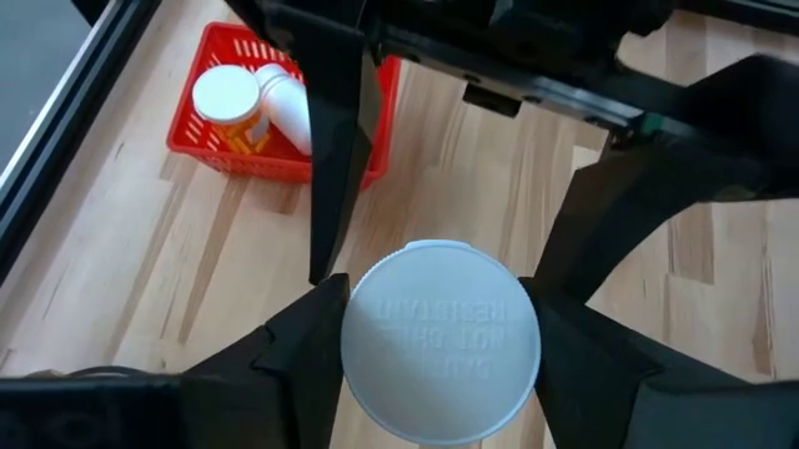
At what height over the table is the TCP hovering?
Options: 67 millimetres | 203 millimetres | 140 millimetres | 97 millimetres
203 millimetres

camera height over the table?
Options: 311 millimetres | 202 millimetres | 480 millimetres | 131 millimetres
311 millimetres

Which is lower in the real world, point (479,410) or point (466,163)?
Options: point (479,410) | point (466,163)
point (466,163)

